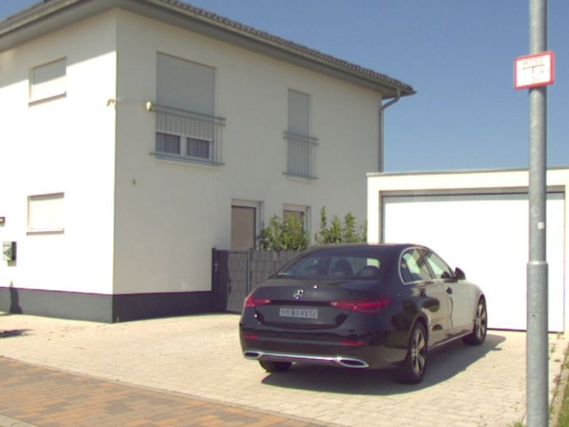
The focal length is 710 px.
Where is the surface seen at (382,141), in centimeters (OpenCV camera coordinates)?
(264, -190, 1945)

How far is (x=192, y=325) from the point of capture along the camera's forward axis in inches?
487

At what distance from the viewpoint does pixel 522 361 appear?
833 centimetres

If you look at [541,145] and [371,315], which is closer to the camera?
[541,145]

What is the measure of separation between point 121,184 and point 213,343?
4166 millimetres

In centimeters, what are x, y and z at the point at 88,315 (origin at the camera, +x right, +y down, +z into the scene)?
(-365, 184, 1309)

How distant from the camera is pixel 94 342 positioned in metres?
10.5

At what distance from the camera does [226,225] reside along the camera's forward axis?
49.2 feet

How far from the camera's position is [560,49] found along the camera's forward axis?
4.49 meters

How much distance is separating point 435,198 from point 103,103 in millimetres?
6080

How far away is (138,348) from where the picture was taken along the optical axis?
996 centimetres

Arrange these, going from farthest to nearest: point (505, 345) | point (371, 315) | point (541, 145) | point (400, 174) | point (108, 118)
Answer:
1. point (108, 118)
2. point (400, 174)
3. point (505, 345)
4. point (371, 315)
5. point (541, 145)

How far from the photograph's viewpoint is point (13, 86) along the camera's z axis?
15257 millimetres

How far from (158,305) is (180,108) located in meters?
3.83

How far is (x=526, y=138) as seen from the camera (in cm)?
449

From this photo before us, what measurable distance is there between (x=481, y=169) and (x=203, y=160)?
5749 mm

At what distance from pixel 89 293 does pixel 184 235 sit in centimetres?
217

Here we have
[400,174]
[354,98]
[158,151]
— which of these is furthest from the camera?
[354,98]

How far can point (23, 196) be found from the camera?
584 inches

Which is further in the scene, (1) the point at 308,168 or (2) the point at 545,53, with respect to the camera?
(1) the point at 308,168

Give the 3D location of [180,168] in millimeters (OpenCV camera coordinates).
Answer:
(-2068, -860, 14092)

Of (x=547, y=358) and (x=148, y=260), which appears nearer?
(x=547, y=358)

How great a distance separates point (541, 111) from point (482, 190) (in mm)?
7152
